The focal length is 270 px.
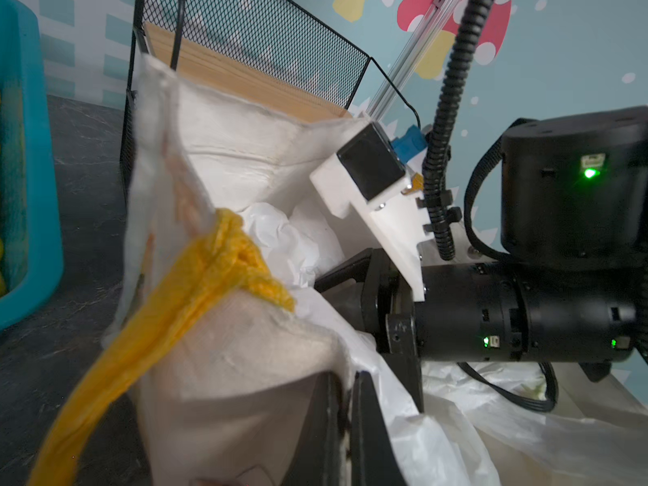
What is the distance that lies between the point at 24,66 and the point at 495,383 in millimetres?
446

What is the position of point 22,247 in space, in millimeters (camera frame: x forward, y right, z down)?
(189, -192, 2)

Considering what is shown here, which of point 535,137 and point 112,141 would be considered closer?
point 535,137

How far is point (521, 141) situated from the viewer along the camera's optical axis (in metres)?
0.12

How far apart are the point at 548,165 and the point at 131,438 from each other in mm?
308

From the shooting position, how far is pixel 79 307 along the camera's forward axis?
0.821 feet

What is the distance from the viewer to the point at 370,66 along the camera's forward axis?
63.1cm

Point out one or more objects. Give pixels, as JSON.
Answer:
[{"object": "mustard handle", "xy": [185, 303]}]

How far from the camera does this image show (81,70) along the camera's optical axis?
404mm

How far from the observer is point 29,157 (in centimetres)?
19.5

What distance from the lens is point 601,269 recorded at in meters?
0.13

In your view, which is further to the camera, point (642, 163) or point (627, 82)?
point (627, 82)

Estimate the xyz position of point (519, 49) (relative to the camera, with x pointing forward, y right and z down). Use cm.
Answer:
(49.6, 38.6, -35.7)

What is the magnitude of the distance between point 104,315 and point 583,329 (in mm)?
345

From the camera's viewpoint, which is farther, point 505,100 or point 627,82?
point 505,100

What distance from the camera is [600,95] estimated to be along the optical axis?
0.42m

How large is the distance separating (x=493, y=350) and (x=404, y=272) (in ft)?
0.21

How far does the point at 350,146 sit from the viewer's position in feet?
0.46
